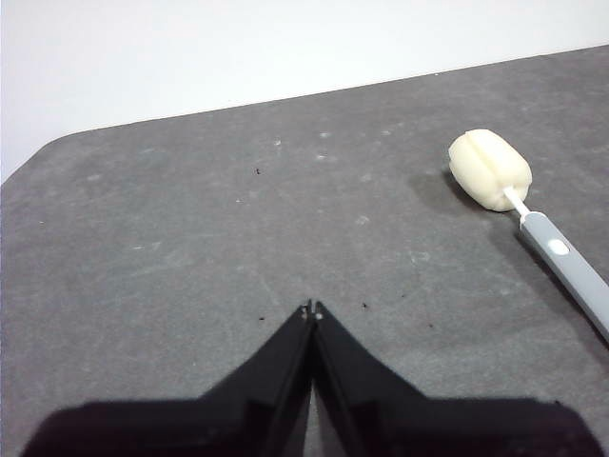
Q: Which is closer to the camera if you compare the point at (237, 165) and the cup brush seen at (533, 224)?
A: the cup brush seen at (533, 224)
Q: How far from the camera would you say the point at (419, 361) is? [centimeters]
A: 25.8 centimeters
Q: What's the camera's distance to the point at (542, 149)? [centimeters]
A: 47.0 centimeters
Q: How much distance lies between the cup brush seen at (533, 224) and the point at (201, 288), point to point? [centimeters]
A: 25.7 centimeters
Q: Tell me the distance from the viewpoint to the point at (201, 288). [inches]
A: 13.5 inches
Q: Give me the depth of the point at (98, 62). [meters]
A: 0.668 meters
